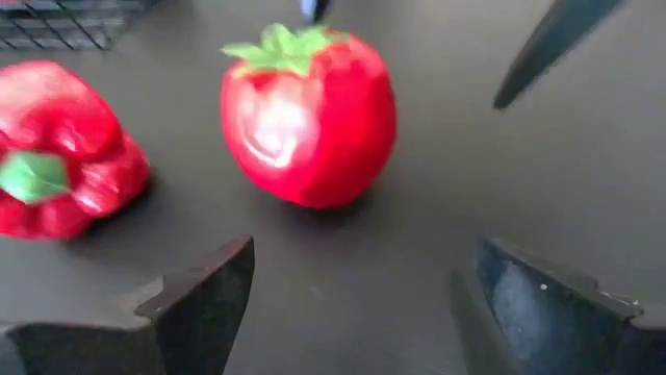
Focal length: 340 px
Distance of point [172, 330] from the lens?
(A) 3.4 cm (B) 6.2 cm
B
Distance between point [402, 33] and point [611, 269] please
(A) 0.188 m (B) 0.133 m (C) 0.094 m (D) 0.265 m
A
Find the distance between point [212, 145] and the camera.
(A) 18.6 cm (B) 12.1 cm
A
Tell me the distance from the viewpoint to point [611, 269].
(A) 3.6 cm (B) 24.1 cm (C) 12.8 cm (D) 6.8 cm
C
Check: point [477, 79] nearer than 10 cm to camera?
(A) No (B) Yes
A
